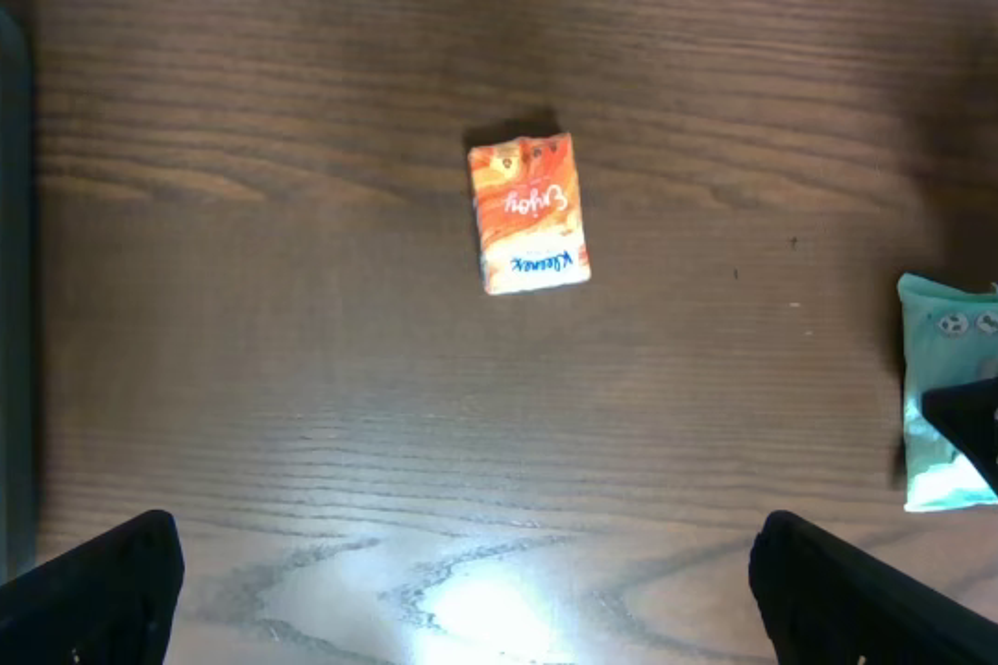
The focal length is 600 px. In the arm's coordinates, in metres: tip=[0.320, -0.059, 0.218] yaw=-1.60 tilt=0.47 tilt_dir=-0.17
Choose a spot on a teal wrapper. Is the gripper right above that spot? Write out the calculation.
Teal wrapper: at (974, 333)
Where the gripper would land: (433, 399)
Gap right in the image ≈ 0.282 m
Gap up in the image ≈ 0.039 m
Image right, in the arm's axes = (cos(yaw), sin(yaw)) = (cos(-1.60), sin(-1.60)) = (-0.029, -1.000)
Image up, in the arm's axes = (-sin(yaw), cos(yaw)) = (1.000, -0.029)
Move = gap right * image right + gap up * image up = 0.282 * (-0.029, -1.000) + 0.039 * (1.000, -0.029) = (0.031, -0.283) m
New position = tip + move = (0.320, -0.059) + (0.031, -0.283) = (0.351, -0.342) m
Length of the move = sqrt(0.031^2 + (-0.283)^2) = 0.285 m
Lined up (within 0.02 m)? 0.285 >= 0.02, so no
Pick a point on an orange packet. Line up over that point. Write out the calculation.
Orange packet: at (523, 169)
Where the gripper would land: (433, 399)
Gap right in the image ≈ 0.043 m
Gap up in the image ≈ 0.116 m
Image right, in the arm's axes = (cos(yaw), sin(yaw)) = (cos(-1.60), sin(-1.60)) = (-0.029, -1.000)
Image up, in the arm's axes = (-sin(yaw), cos(yaw)) = (1.000, -0.029)
Move = gap right * image right + gap up * image up = 0.043 * (-0.029, -1.000) + 0.116 * (1.000, -0.029) = (0.115, -0.046) m
New position = tip + move = (0.320, -0.059) + (0.115, -0.046) = (0.435, -0.105) m
Length of the move = sqrt(0.115^2 + (-0.046)^2) = 0.124 m
Lined up to begin with (within 0.02 m)? 0.124 >= 0.02, so no
